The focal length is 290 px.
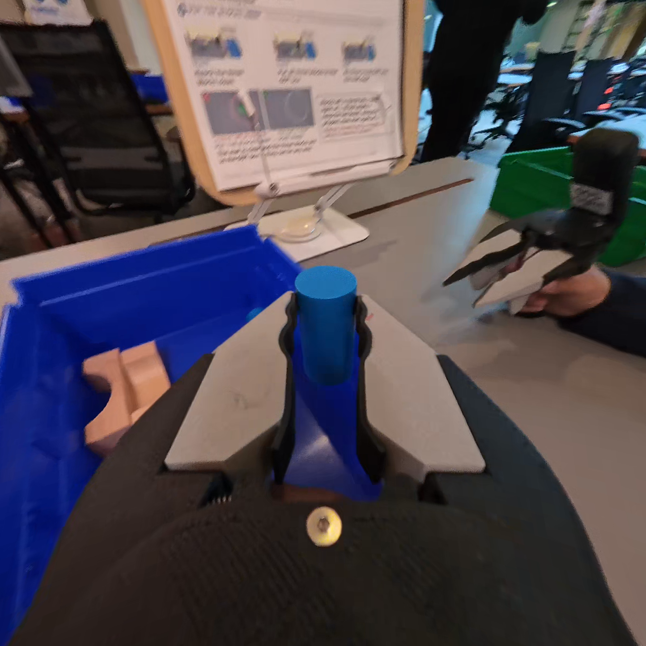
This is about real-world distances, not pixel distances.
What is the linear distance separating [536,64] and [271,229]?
7.424 feet

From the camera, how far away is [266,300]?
0.351 meters

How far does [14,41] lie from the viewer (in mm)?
996

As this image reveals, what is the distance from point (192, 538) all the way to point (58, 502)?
0.193 m

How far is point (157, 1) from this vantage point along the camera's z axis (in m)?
0.245

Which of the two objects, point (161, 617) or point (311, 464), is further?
point (311, 464)

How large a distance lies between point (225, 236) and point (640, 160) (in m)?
1.977

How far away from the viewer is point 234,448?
2.61 inches

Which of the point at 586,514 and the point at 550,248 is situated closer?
the point at 586,514

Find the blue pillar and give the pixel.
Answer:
(326, 329)

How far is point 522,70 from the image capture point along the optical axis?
167.51 inches

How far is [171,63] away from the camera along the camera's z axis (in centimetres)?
26.4

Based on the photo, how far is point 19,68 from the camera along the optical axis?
105.2 centimetres

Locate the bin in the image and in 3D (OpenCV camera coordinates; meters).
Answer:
(149, 276), at (-0.174, -0.046, 0.294)

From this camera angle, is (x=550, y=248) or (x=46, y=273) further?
(x=550, y=248)

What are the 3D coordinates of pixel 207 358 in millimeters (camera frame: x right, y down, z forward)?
(-37, 11, 93)

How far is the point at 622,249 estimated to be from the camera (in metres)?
0.461

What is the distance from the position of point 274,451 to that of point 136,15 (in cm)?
566.6

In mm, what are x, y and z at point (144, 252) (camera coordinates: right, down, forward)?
(-171, -67, 281)
